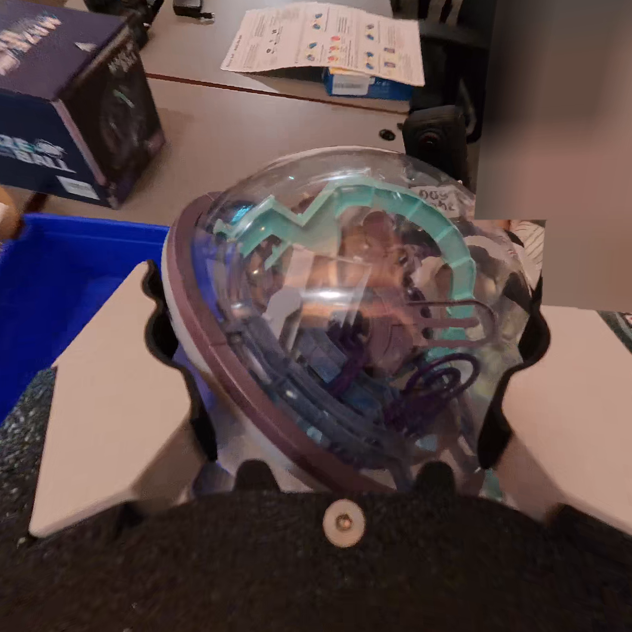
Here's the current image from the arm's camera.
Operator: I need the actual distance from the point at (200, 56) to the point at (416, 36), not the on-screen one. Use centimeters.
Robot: 50.8 cm.
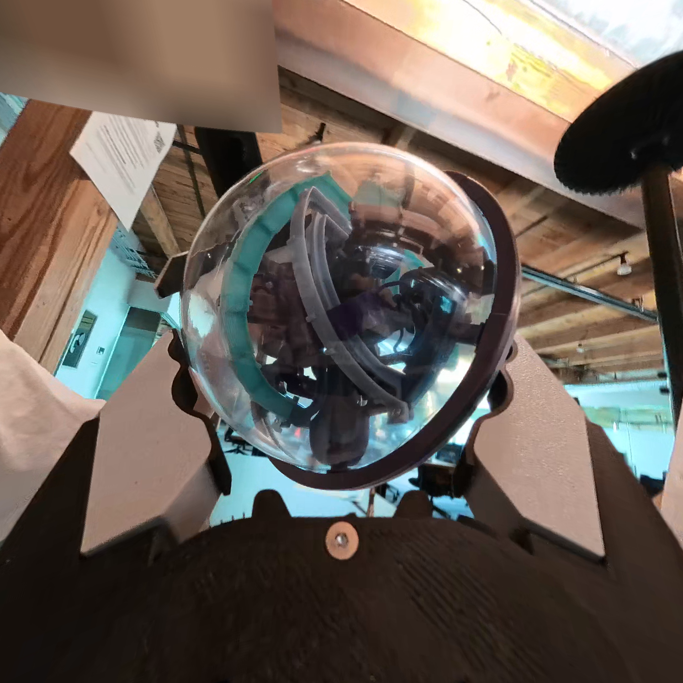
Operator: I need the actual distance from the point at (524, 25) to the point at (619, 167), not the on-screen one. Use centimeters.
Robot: 106.1 cm.
